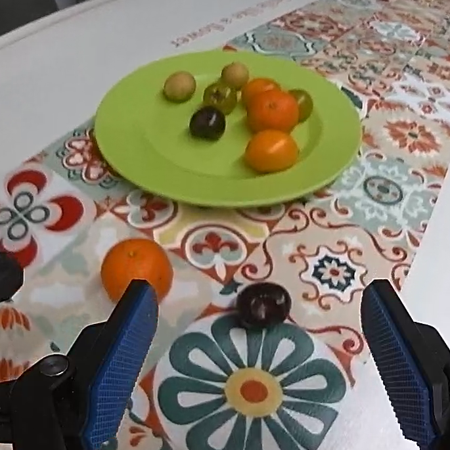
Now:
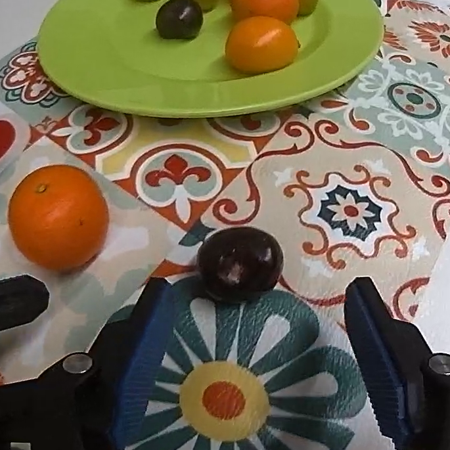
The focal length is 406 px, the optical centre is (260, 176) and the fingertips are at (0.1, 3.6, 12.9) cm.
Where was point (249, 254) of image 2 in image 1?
[270, 299]
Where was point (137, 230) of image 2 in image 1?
[189, 284]
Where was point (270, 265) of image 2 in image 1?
[283, 306]
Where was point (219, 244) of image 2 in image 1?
[250, 292]
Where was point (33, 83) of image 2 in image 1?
[91, 166]
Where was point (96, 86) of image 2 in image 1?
[147, 176]
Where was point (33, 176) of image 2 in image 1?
[122, 245]
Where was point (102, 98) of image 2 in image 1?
[154, 187]
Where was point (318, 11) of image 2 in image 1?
[312, 117]
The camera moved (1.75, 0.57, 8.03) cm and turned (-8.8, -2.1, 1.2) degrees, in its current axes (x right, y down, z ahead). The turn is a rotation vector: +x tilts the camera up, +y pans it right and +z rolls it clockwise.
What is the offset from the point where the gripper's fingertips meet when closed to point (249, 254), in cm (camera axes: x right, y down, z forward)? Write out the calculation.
Same point in image 1: (270, 299)
Lens distortion: small
Without the rotation = (270, 299) rotated by (8.8, 2.1, -1.2) degrees = (286, 233)
Parallax in x = 286 − 249 = 37 px
Pixels from centre = 286 − 260 = 26 px
Depth = (focal length × move right − pixels from centre × move ahead) ÷ parallax = (406 × 1.75 − 26 × 8.03) ÷ 37 = (710.5 − 208.78) ÷ 37 = 501.72 ÷ 37 = 13.6 cm
Right of the camera = (x − centre x) × depth ÷ focal length = (249 − 260) × 13.6 ÷ 406 = -0.4 cm
Down from the camera = (y − centre y) × depth ÷ focal length = (254 − 176) × 13.6 ÷ 406 = 2.6 cm
Offset = (right, down, depth) − fingertips = (-0.4, 2.6, 13.6) − (0.1, 3.6, 12.9) = (-0.5, -1.0, 0.7) cm
Between the fingers? maybe
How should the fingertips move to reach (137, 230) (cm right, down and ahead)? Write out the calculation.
Same point in image 1: (189, 284)
Lens distortion: small
Without the rotation = (189, 284) rotated by (8.8, 2.1, -1.2) degrees = (208, 220)
Parallax in x = 208 − 137 = 71 px
Pixels from centre = 208 − 260 = -52 px
Depth = (focal length × move right − pixels from centre × move ahead) ÷ parallax = (406 × 1.75 − (-52) × 8.03) ÷ 71 = (710.5 − (-417.56)) ÷ 71 = 1128.06 ÷ 71 = 15.9 cm
Right of the camera ≈ -5.0 cm
Down from the camera ≈ 2.2 cm
Offset = (right, down, depth) − fingertips = (-5.0, 2.2, 15.9) − (0.1, 3.6, 12.9) = (-5.1, -1.4, 3.0) cm
Between the fingers? no
